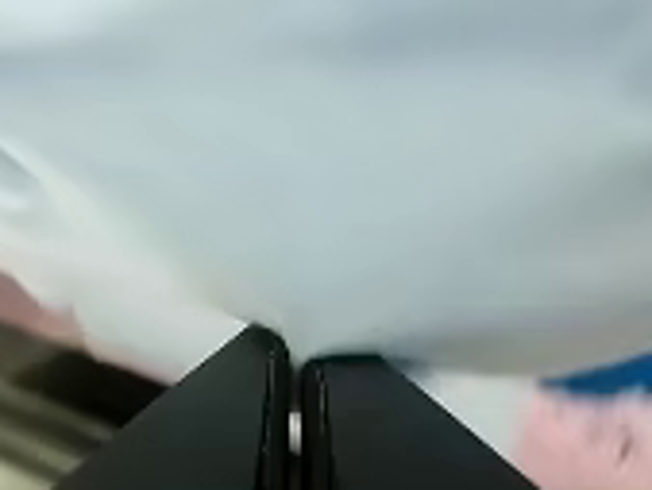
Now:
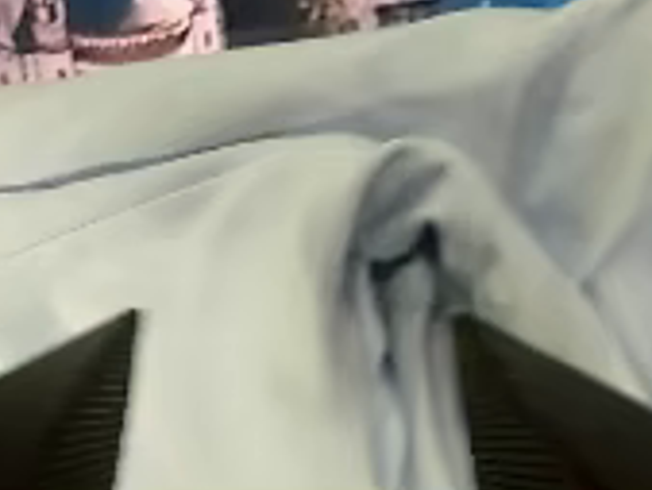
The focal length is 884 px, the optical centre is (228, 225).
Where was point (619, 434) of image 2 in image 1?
on the gripper
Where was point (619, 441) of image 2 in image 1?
on the gripper
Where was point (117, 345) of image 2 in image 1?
moved
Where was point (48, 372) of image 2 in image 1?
on the gripper
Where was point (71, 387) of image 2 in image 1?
on the gripper
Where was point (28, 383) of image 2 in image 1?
on the gripper
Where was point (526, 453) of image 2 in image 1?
on the gripper
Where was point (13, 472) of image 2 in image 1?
on the gripper
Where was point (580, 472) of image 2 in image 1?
on the gripper
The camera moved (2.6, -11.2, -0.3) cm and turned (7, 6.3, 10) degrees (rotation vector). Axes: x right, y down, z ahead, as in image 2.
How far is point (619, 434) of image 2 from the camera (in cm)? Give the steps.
Same point in image 1: it moves with the camera, so can't triangulate
Estimated depth: about 11.9 cm
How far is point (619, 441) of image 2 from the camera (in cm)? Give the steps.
Same point in image 1: it moves with the camera, so can't triangulate
Estimated depth: about 11.7 cm
